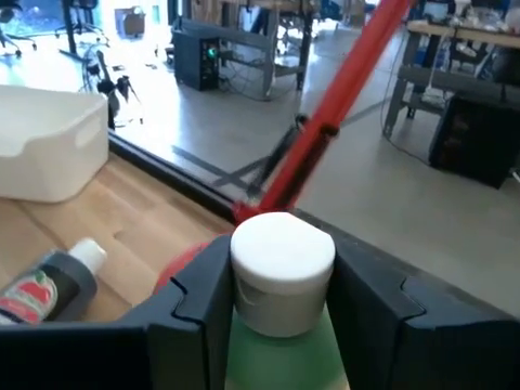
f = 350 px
Query: I'd like to know the width of the white cap. I need it in meters. No need to be exact. Answer in JSON.
Result: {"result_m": 0.02}
Query: distance from camera to the white cap, in meters? No need to be exact. Answer in JSON.
Result: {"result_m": 0.09}
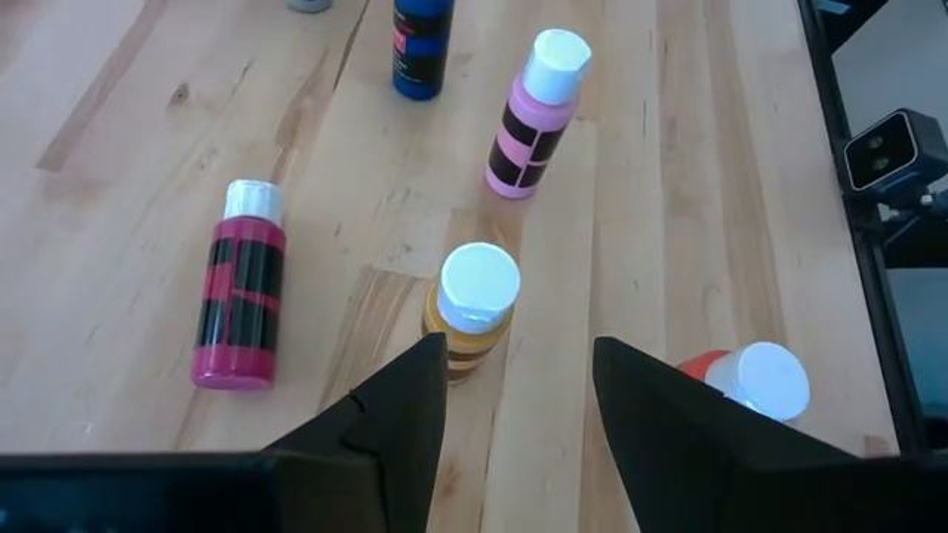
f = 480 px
Query: distance from camera to the magenta bottle, in meters? No need to be exact. Answer in JSON.
Result: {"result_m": 0.21}
